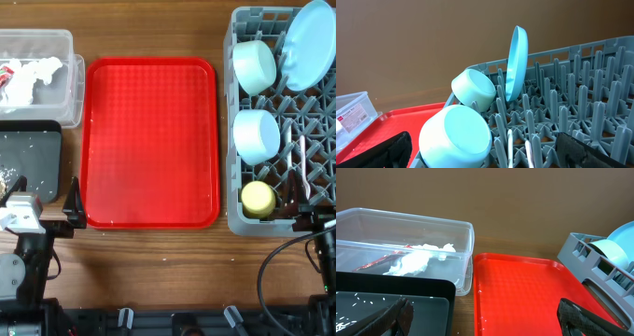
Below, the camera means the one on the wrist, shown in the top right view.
After going 0.04 m forward, am I still short of the bowls at column 456, row 135?
Answer: Yes.
how far left or right do the fingers have to go to be in line with the bowls at column 456, row 135
Report lengths in meters. Just the number. Use signs: + is left.
Answer: 0.038
